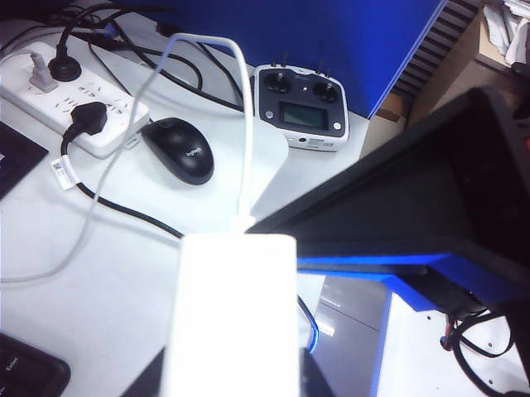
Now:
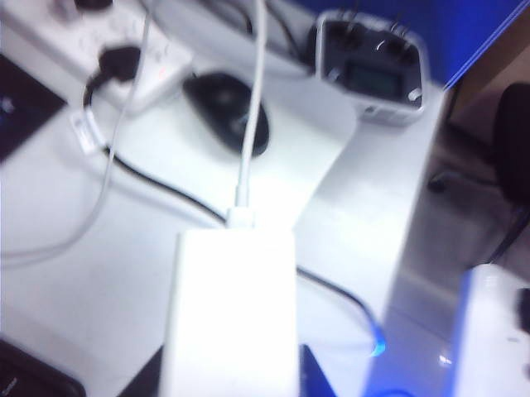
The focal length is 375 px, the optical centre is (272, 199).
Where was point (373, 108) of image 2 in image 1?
[305, 138]
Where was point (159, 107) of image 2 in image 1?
[122, 149]
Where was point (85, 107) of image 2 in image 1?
[63, 153]
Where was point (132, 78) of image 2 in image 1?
[100, 128]
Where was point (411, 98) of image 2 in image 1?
[336, 127]
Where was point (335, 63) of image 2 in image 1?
[271, 103]
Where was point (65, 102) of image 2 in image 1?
[46, 151]
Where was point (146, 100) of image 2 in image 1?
[112, 145]
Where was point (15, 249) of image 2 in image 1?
[11, 267]
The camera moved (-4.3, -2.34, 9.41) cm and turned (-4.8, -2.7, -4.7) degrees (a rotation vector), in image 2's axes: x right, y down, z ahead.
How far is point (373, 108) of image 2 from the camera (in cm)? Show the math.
Same point in image 1: (305, 138)
Lens distortion: small
Without the rotation = (305, 138) rotated by (4.8, 2.7, 4.7) degrees = (330, 109)
Parallax in x = 330 - 373 = -43 px
Pixels from centre = 330 - 272 = 58 px
Depth = (focal length * move right - pixels from centre * move ahead) / parallax = (375 * (-4.3) - 58 * 9.41) / (-43) = (-1612.5 - 545.78) / (-43) = -2158.28 / (-43) = 50.2 cm
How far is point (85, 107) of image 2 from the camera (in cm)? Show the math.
Same point in image 1: (63, 153)
Lens distortion: small
Without the rotation = (63, 153) rotated by (4.8, 2.7, 4.7) degrees = (88, 106)
Parallax in x = 88 - 85 = 3 px, too small to triangulate
Depth: about 32.5 cm
